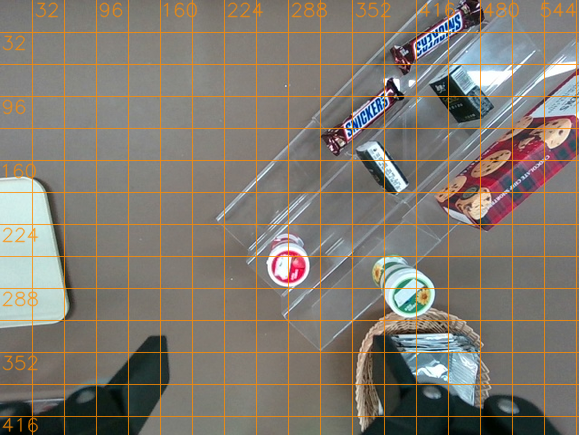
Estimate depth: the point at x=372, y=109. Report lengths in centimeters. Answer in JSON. {"estimate_cm": 49.8}
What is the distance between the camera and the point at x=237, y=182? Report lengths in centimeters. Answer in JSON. {"estimate_cm": 58.7}
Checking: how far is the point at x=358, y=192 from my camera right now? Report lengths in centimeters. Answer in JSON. {"estimate_cm": 59.6}
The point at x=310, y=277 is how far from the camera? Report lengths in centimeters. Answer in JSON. {"estimate_cm": 59.4}
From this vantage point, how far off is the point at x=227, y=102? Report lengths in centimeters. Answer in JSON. {"estimate_cm": 56.5}
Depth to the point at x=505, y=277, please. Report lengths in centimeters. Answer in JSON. {"estimate_cm": 62.2}
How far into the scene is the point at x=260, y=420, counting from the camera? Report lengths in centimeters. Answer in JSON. {"estimate_cm": 65.5}
